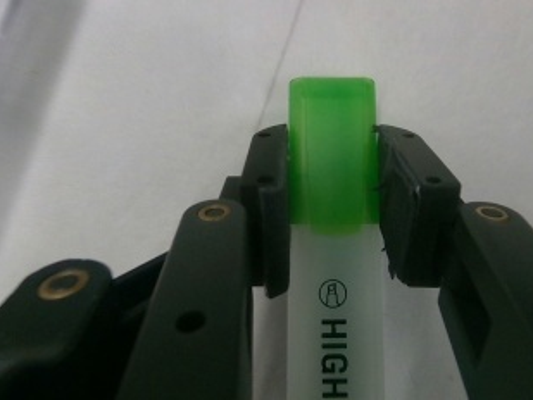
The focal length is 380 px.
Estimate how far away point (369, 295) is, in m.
0.092
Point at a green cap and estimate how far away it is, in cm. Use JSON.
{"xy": [333, 149], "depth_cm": 9.1}
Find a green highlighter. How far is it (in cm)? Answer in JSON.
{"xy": [335, 283], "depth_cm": 8.9}
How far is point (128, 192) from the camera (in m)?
0.116
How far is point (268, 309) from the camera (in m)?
0.110
